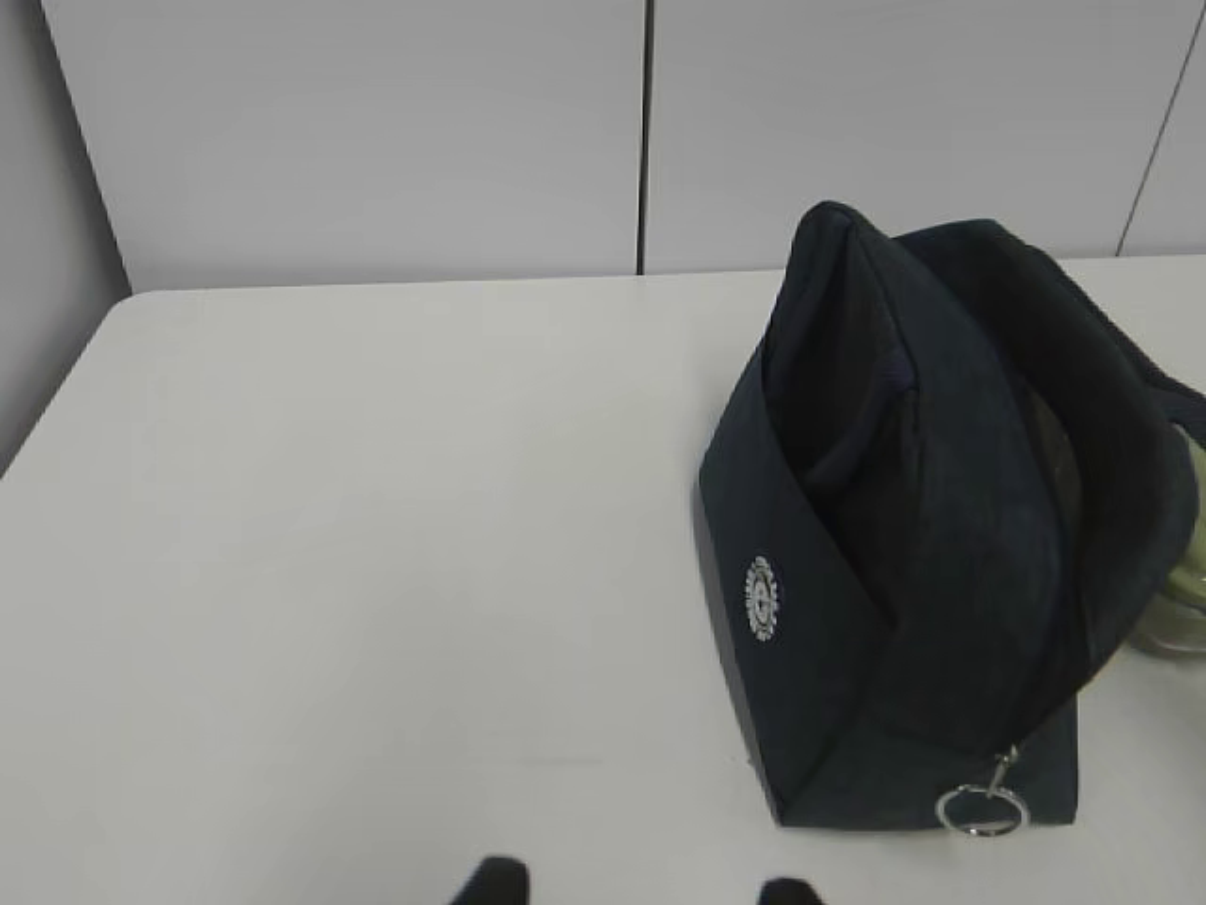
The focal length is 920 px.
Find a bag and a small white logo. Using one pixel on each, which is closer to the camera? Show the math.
Bag: pixel (948, 489), depth ≈ 28.5 cm
Small white logo: pixel (760, 579), depth ≈ 38.5 cm
Compare the depths: 28.5 < 38.5
Closer: bag
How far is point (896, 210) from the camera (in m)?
0.702
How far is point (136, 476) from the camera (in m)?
0.516
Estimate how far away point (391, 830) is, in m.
0.359
